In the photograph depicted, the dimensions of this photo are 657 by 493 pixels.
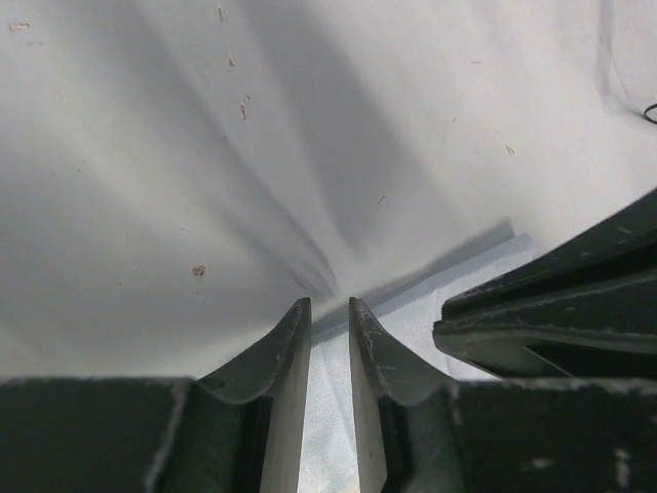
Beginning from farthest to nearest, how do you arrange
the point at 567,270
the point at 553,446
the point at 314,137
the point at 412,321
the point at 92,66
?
the point at 412,321
the point at 314,137
the point at 92,66
the point at 567,270
the point at 553,446

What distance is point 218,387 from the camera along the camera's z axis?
7.0cm

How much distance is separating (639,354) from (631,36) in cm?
20.0

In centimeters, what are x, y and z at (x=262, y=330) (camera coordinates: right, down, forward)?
(-2.5, 2.9, 14.8)

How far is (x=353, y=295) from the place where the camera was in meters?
0.16

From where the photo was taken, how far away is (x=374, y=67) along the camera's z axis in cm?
15.2

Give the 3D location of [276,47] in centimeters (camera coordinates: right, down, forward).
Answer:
(-1.8, -7.1, 13.8)

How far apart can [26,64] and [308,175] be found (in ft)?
0.29

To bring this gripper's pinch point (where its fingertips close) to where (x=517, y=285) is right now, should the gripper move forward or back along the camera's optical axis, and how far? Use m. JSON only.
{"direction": "back", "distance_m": 0.040}

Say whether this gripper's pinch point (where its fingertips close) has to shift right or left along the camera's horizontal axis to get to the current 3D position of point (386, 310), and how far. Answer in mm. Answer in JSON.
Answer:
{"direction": "right", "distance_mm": 26}

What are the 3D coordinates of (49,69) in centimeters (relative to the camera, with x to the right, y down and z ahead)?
(-8.1, -5.3, 11.6)

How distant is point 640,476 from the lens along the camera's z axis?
29 mm

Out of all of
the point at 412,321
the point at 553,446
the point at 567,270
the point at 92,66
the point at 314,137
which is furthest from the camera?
the point at 412,321

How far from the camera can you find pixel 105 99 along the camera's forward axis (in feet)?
0.40

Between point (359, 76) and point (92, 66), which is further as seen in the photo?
point (359, 76)

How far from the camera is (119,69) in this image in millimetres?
122

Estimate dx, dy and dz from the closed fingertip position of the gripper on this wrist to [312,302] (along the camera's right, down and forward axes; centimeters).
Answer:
(-0.4, 0.2, 0.5)

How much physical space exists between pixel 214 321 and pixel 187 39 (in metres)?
0.09

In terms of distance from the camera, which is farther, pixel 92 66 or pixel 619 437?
pixel 92 66

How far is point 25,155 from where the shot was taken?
116 millimetres

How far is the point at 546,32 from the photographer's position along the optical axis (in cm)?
18.1

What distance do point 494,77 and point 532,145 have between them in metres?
0.04

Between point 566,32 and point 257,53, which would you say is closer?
point 257,53

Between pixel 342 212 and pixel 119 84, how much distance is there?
85 millimetres

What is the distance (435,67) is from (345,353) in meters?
0.12

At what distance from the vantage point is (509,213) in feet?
0.61

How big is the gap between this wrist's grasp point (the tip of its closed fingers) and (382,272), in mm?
29
